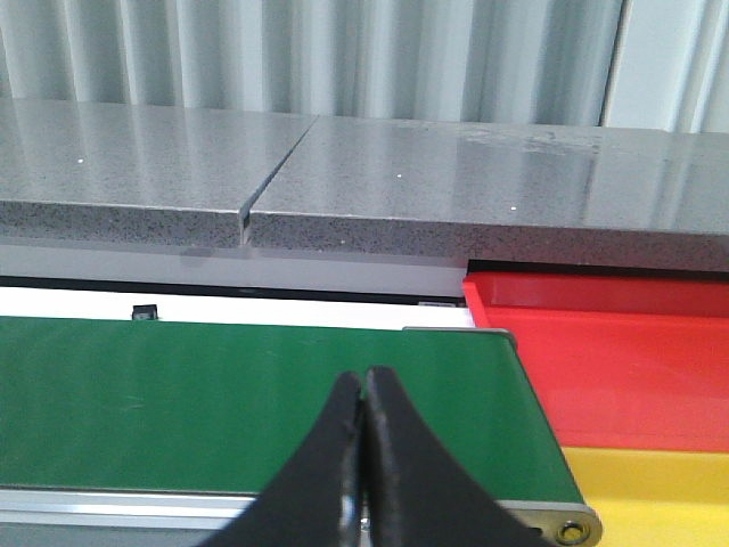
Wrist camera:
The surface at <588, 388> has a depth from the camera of 17.5 inches.
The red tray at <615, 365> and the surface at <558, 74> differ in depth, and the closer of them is the red tray at <615, 365>.
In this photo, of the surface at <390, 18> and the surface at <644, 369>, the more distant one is the surface at <390, 18>.
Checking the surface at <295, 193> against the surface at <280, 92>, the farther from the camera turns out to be the surface at <280, 92>.
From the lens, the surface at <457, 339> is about 15.0 inches away.
